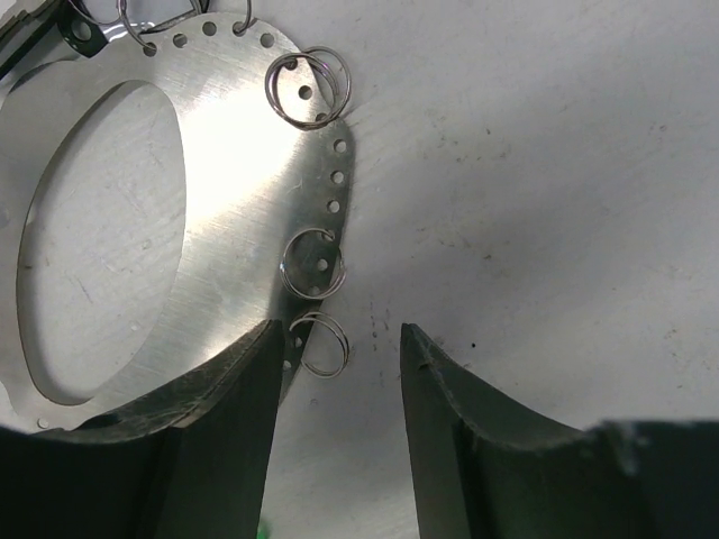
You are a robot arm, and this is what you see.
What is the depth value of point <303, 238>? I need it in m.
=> 0.162 m
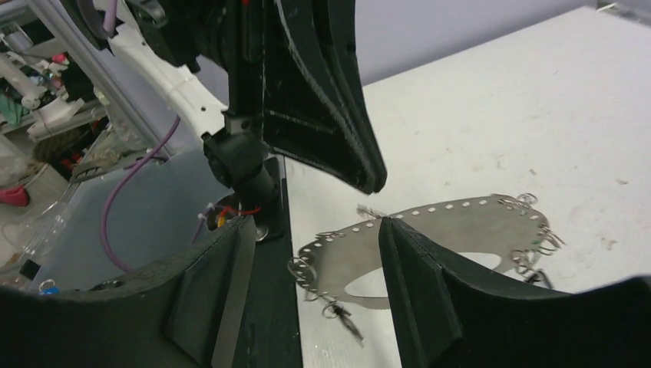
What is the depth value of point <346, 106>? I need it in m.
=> 0.175 m
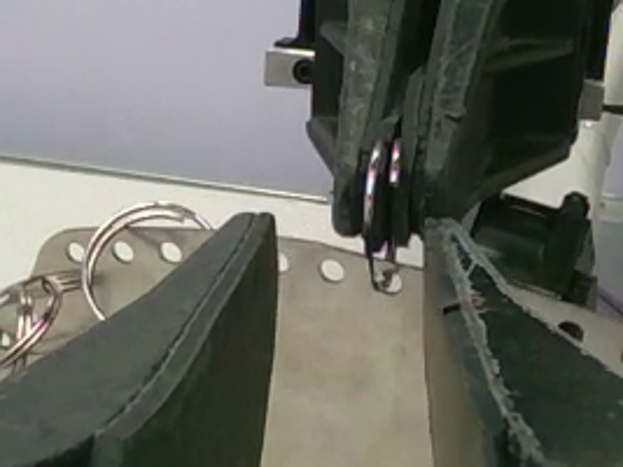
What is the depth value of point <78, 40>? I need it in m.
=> 0.839 m
